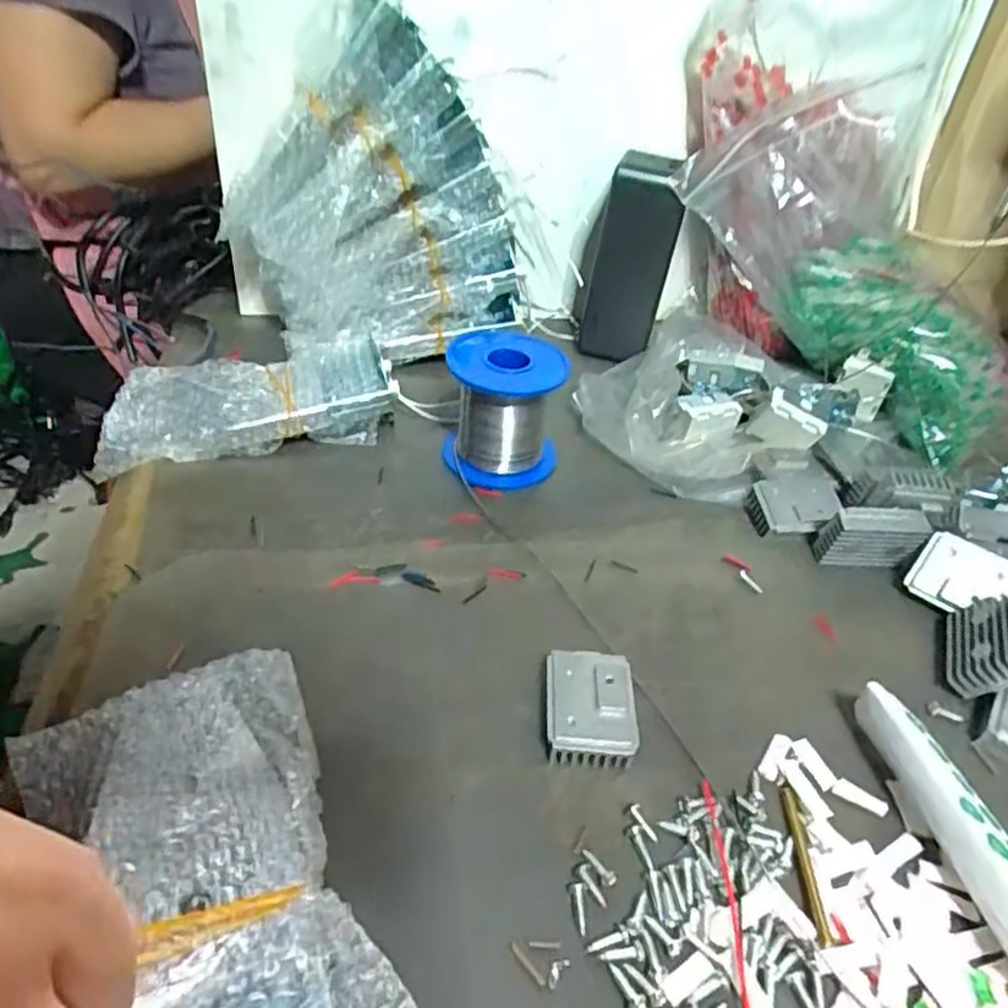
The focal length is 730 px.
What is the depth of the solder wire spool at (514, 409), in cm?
40.5
